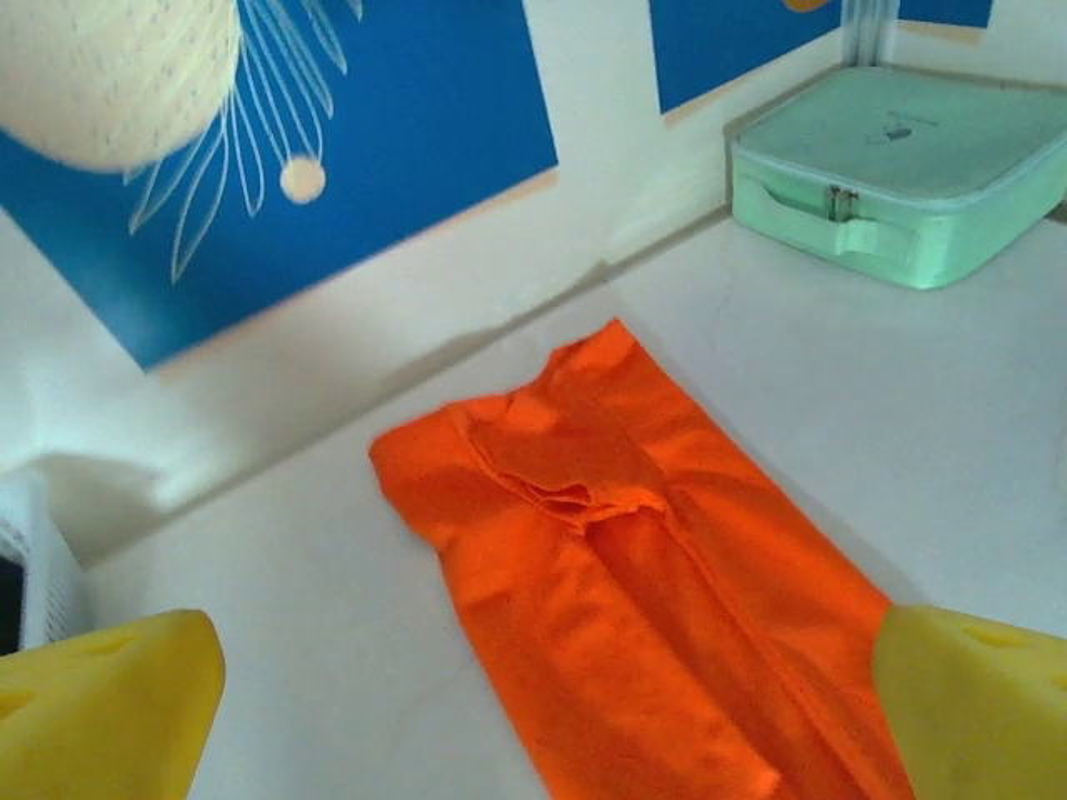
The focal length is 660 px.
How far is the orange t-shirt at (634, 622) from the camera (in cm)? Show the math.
True size ≈ 23.0 cm
Edges: (499, 697), (810, 526)
Size in pixels = √((810 − 499)² + (697 − 526)²) = 355 px
Distance = focal length × true size ÷ size in pixels = 660 × 23.0 ÷ 355 = 42.8 cm
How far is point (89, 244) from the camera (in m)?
0.47
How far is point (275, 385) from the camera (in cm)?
60.5
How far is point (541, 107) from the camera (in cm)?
59.5
